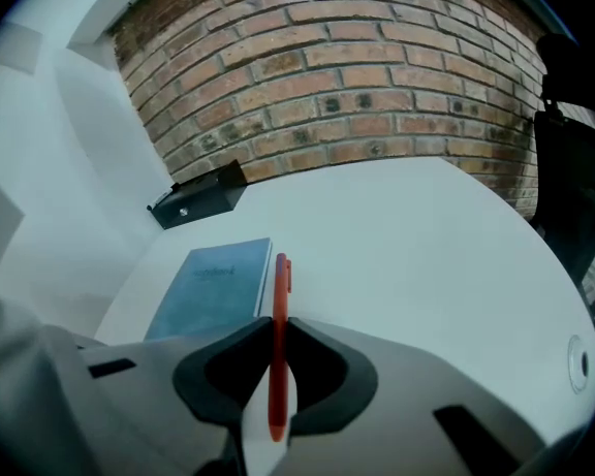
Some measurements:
Straight-line distance, the notebook at pixel (x=218, y=288) to the spot at pixel (x=344, y=320): 0.136 m.
Straight-line distance, the spot at pixel (x=319, y=239) to the spot at pixel (x=355, y=110): 0.331 m.
Straight-line distance, the spot at pixel (x=177, y=264) to the spot at pixel (x=281, y=238): 0.196 m.
Straight-line distance, the spot at pixel (x=214, y=193) to the spot at pixel (x=244, y=118): 0.203 m.
The camera is separated from the notebook at pixel (x=218, y=288) by 0.158 m.
The z-distance from the camera to the spot at pixel (x=177, y=264) is 0.229 m.
Between the spot at pixel (x=319, y=239) and the spot at pixel (x=214, y=193), the more distant from the lens is the spot at pixel (x=214, y=193).
